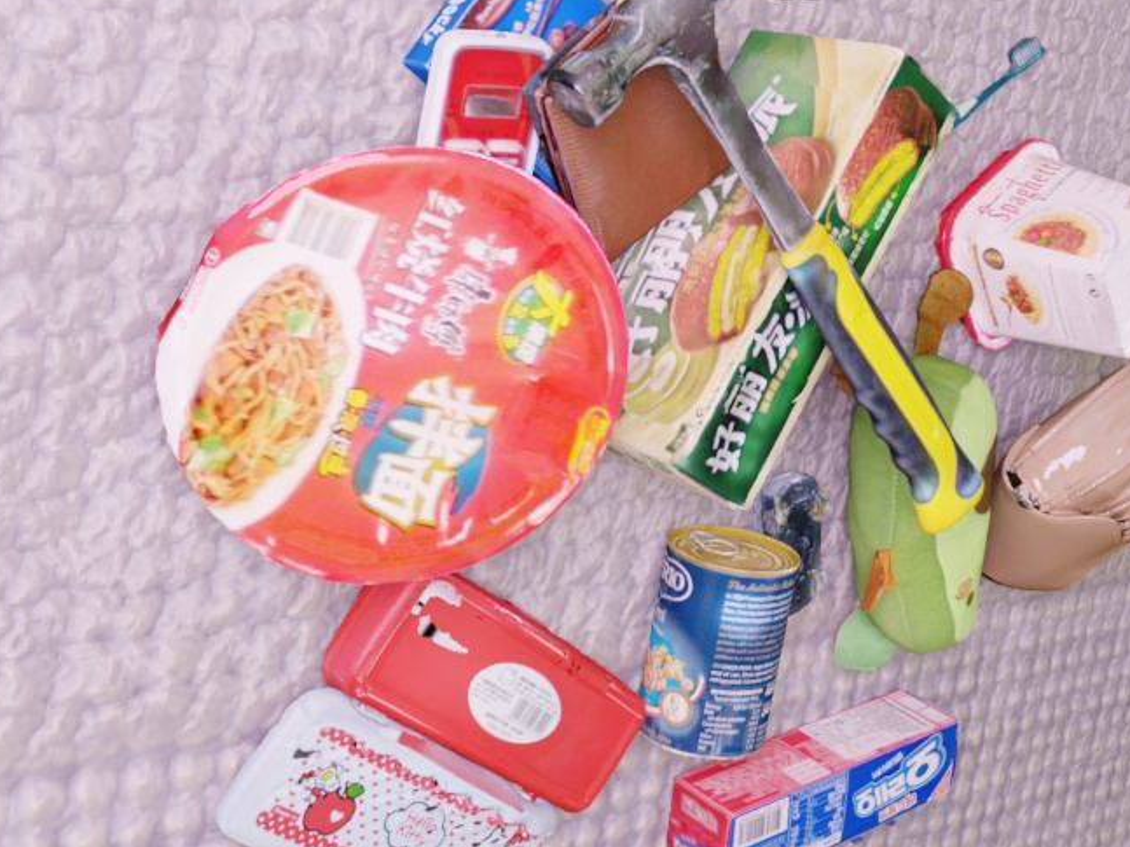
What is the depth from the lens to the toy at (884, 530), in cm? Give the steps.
Edge pixels: (939, 269), (911, 653)
True span across the line of sight ~ 23.3 cm
Span in pixels = sqrt((939 - 911)**2 + (653 - 269)**2) = 385 px
Focal length ~ 1600 px
Distance = focal length * true span / span in pixels = 1600 * 23.3 / 385 = 96.8 cm
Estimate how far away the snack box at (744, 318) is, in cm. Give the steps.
Edge pixels: (877, 44), (653, 470)
True span across the line of sight ~ 24.6 cm
Span in pixels = sqrt((877 - 653)**2 + (470 - 44)**2) = 481 px
Distance = focal length * true span / span in pixels = 1600 * 24.6 / 481 = 81.8 cm
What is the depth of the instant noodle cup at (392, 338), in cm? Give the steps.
Edge pixels: (156, 362), (628, 362)
True span across the line of sight ~ 20.3 cm
Span in pixels = 628 - 156 = 472 px
Distance = focal length * true span / span in pixels = 1600 * 20.3 / 472 = 68.8 cm
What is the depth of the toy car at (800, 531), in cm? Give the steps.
Edge pixels: (790, 471), (790, 614)
True span across the line of sight ~ 8.5 cm
Span in pixels = 614 - 471 = 143 px
Distance = focal length * true span / span in pixels = 1600 * 8.5 / 143 = 95.1 cm
